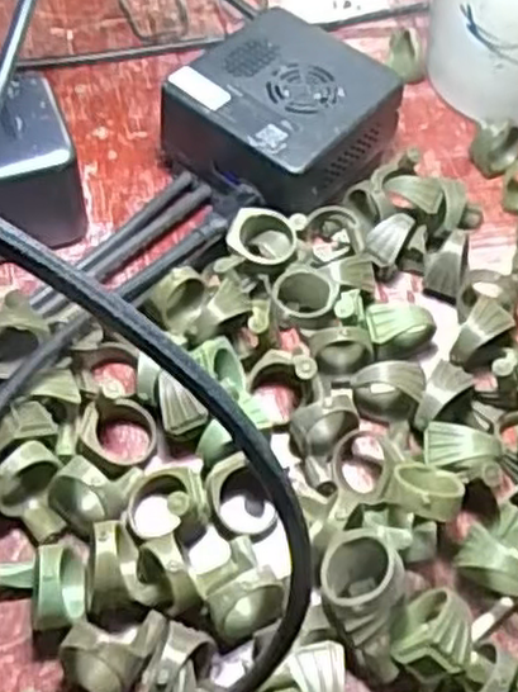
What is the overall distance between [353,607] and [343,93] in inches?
7.79

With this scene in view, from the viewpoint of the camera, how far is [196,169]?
0.37 meters

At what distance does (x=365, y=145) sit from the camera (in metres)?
0.36

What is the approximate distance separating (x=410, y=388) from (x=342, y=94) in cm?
12.5

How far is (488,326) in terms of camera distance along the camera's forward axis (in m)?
0.33

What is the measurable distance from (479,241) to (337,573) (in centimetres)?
16.9

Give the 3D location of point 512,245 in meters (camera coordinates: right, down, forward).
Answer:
(0.108, -0.043, 0.373)

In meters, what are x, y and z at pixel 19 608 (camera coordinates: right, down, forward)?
(-0.073, 0.079, 0.291)

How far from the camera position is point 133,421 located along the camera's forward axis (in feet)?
1.06

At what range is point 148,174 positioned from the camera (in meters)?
0.39

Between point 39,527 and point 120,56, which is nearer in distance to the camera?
point 39,527

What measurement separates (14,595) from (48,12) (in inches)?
11.42

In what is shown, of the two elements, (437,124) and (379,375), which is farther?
(437,124)

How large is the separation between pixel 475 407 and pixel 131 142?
19.2 cm

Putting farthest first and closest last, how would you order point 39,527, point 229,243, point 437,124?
point 437,124 > point 229,243 > point 39,527

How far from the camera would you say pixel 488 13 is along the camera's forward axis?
36.7 centimetres

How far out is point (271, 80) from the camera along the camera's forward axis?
14.01 inches

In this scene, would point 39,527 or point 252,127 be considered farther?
point 252,127

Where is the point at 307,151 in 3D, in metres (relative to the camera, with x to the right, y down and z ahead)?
(0.018, -0.074, 0.332)

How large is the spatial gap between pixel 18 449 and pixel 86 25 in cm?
24.4

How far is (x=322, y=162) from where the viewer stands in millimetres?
340

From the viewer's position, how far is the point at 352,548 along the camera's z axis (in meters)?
0.28

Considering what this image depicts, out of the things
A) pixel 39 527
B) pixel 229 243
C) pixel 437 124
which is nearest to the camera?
pixel 39 527
